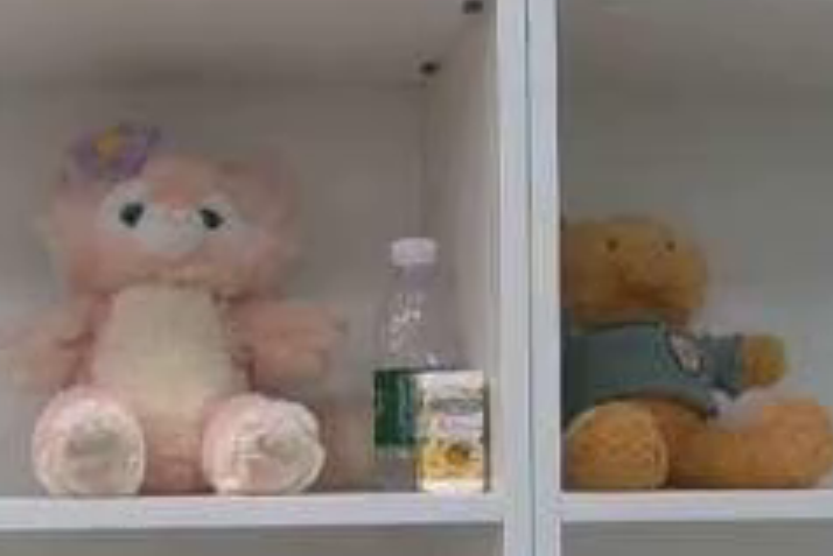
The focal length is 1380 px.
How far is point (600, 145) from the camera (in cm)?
112.2
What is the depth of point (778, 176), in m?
1.140
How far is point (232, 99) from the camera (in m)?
1.088
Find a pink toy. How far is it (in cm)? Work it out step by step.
Location: (162, 358)
Endpoints: (57, 311), (327, 311)
Apparent size = 327 − 57 = 270 px
Physical size ≈ 19.0 cm
Distance = focal length × physical size ÷ apparent size = 1380 × 19.0 ÷ 270 = 97.1 cm
